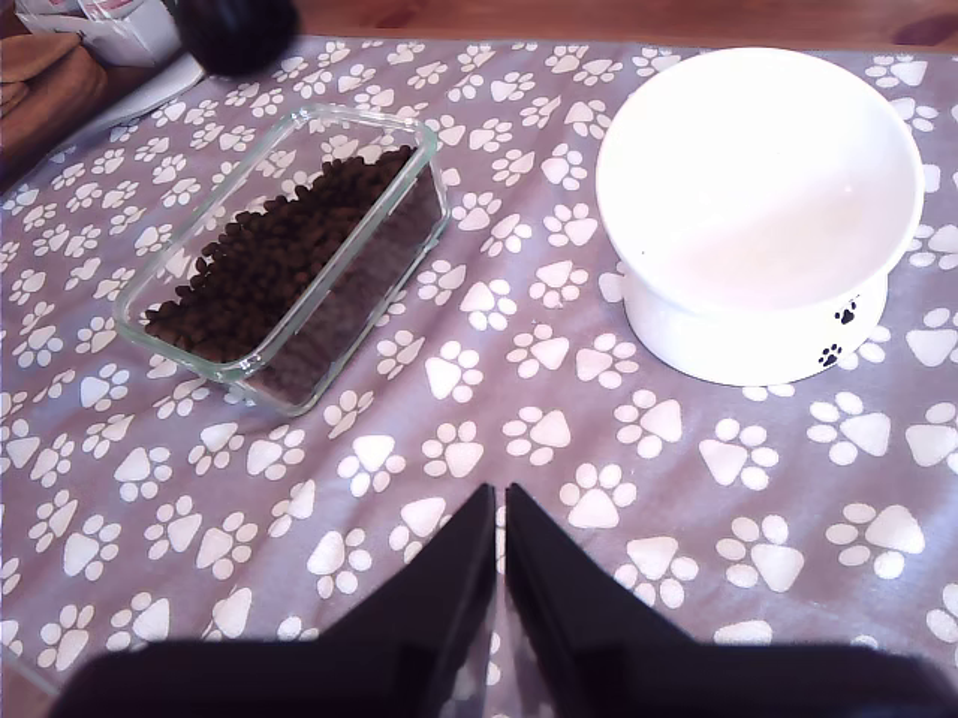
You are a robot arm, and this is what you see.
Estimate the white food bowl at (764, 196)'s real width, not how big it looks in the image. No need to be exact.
Best guess: 13 cm.
